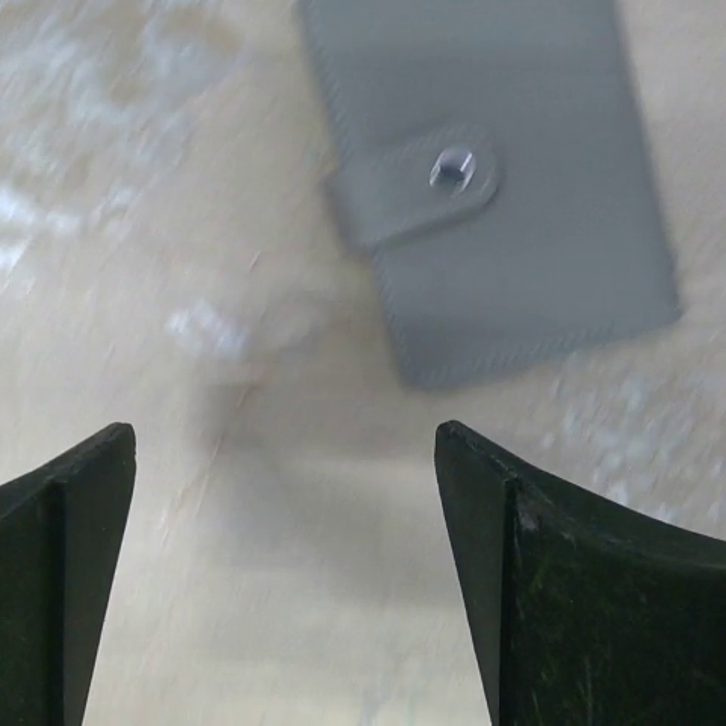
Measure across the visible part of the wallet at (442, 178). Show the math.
True size ≈ 8.6 cm
Edge pixels: (331, 204), (642, 133)
Apparent size = √((642 − 331)² + (204 − 133)²) = 319 px
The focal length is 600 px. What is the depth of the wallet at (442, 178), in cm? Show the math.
Distance from the camera = focal length × true size / apparent size = 600 × 8.6 / 319 = 16.2 cm
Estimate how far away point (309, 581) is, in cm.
18.8
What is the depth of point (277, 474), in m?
0.182
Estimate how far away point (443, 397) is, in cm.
17.5
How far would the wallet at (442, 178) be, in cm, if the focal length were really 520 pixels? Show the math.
Distance from the camera = focal length × true size / apparent size = 520 × 8.6 / 319 = 14.0 cm
